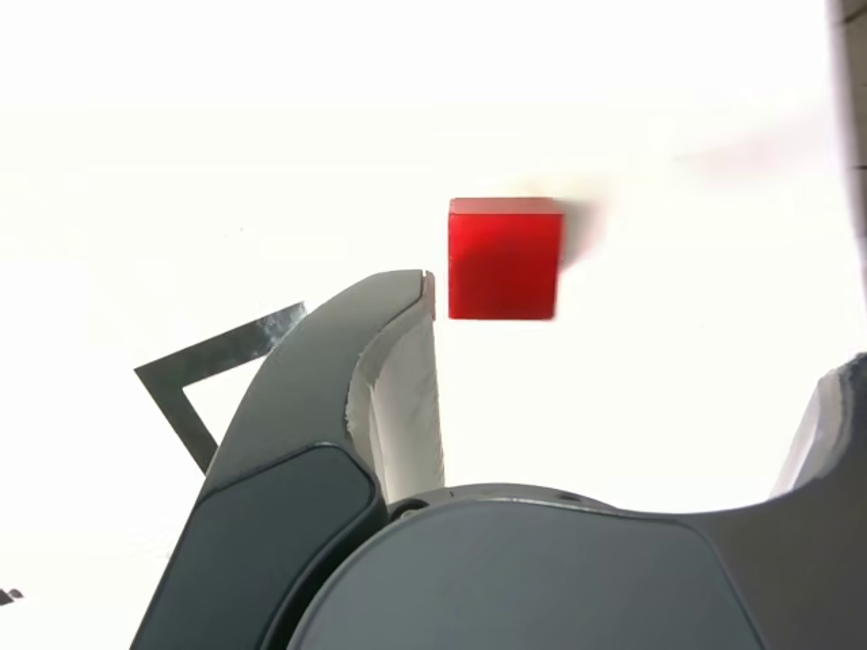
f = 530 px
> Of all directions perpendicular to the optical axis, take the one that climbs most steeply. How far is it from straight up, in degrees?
68 deg.
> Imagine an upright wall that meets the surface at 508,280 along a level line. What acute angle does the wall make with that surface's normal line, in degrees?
0 deg.
